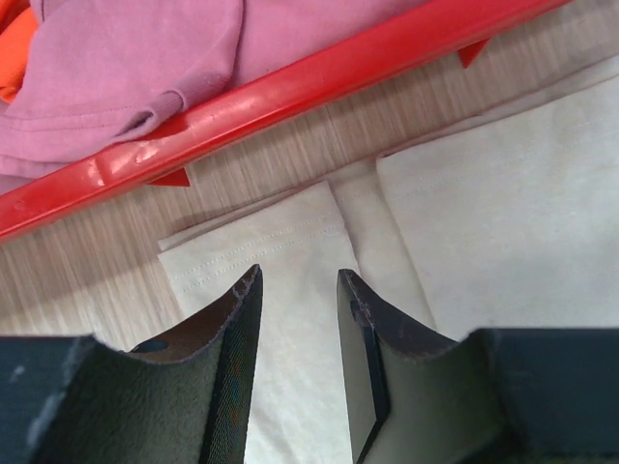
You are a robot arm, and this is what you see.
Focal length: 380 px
Which one is farther, camera-wise: the spot at pixel (296, 74) or the spot at pixel (143, 36)?
[1] the spot at pixel (296, 74)
[2] the spot at pixel (143, 36)
Answer:
[2]
Tell me if the spot at pixel (132, 276) is farther away than the spot at pixel (202, 85).
[1] No
[2] Yes
Answer:
[2]
how far away is the spot at pixel (108, 265) from the camera in this shot
[1] 9.8 centimetres
[2] 101.7 centimetres
[3] 46.6 centimetres
[4] 21.4 centimetres
Answer:
[4]
What distance separates the spot at pixel (104, 168) from the camera?
[1] 12.6 centimetres
[2] 7.1 centimetres
Answer:
[1]
Does the gap between the lens and the spot at pixel (553, 15) exceed 26 centimetres?
[1] Yes
[2] No
Answer:
[2]
